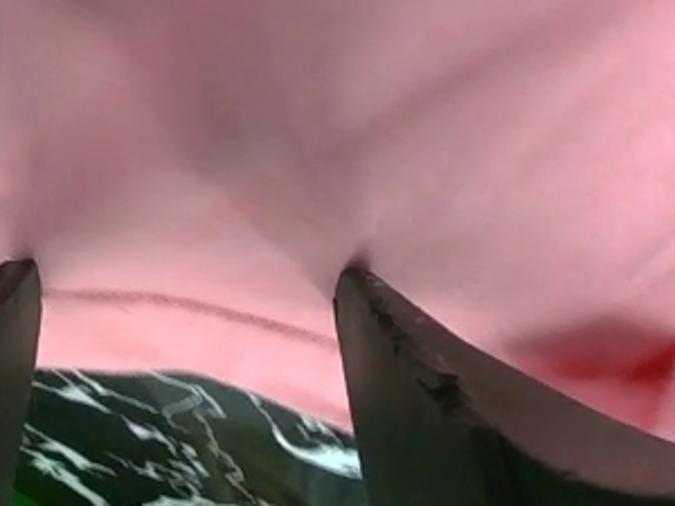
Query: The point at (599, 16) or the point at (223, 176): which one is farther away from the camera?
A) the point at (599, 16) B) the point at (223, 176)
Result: B
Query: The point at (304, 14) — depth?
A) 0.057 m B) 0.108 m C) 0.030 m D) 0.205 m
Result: B
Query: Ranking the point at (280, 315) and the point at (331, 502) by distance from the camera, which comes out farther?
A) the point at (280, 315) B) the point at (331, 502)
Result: B
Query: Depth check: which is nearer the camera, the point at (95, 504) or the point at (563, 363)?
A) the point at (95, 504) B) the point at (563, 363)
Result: B
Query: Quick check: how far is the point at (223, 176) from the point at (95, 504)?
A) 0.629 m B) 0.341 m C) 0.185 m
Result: C
